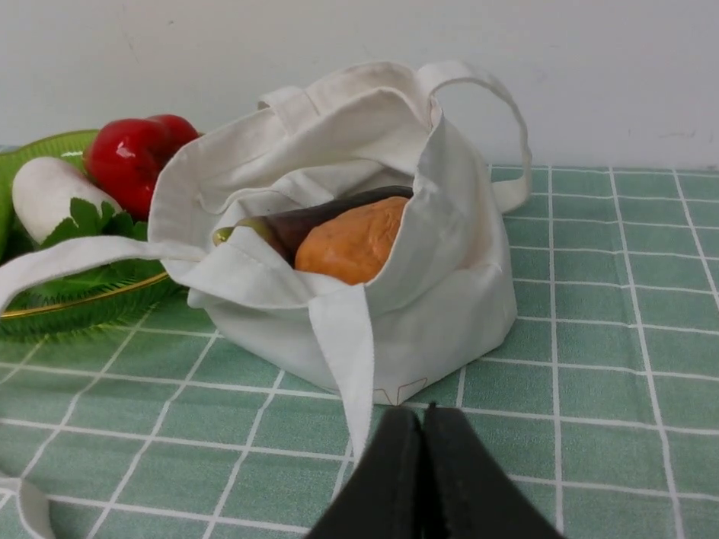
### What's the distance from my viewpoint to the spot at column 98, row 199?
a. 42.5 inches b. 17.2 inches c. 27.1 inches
b. 17.2 inches

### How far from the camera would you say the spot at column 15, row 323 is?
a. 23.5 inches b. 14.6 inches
b. 14.6 inches

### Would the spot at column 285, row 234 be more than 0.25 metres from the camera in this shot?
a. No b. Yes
b. Yes

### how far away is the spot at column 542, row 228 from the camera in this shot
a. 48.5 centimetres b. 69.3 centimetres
a. 48.5 centimetres

